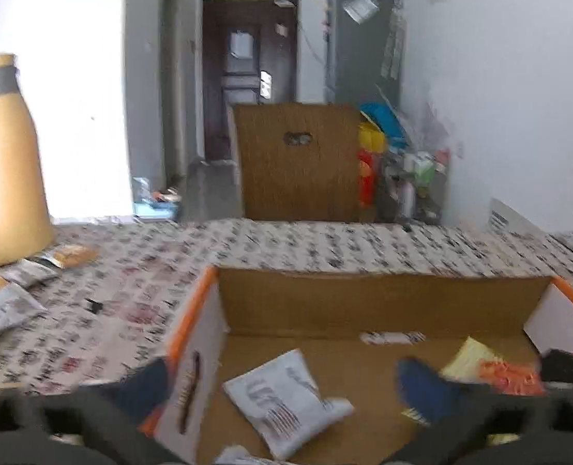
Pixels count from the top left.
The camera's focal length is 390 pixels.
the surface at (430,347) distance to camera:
32.3 centimeters
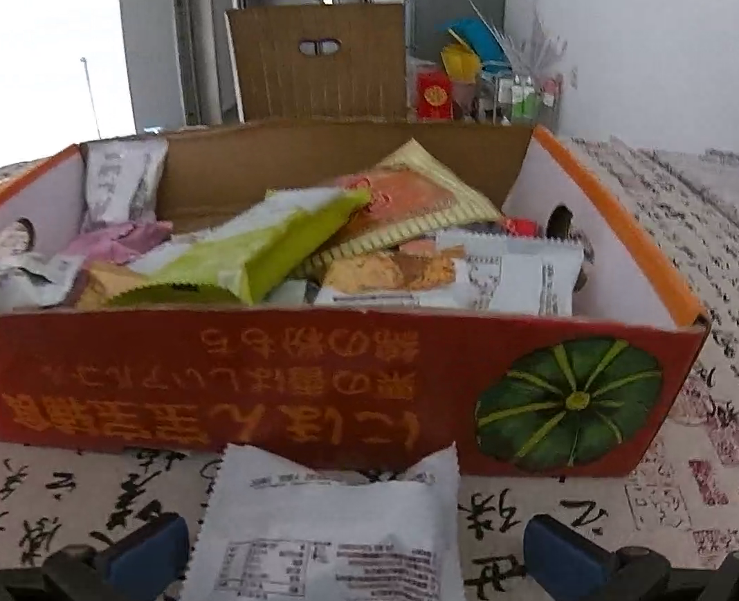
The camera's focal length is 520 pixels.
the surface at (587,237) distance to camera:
22.2 centimeters
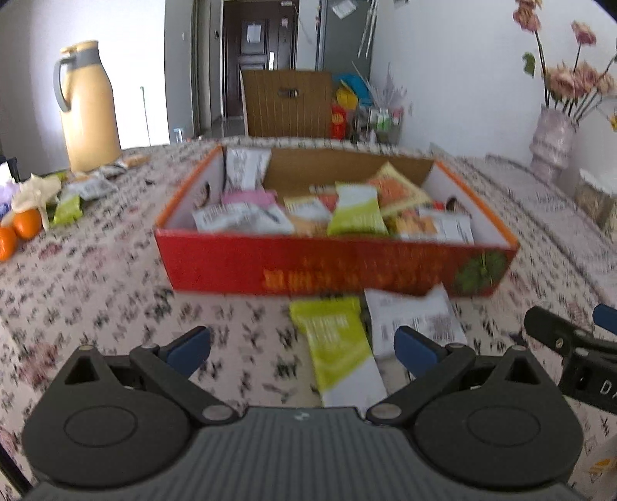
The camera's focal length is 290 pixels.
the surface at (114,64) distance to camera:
182.4 centimeters
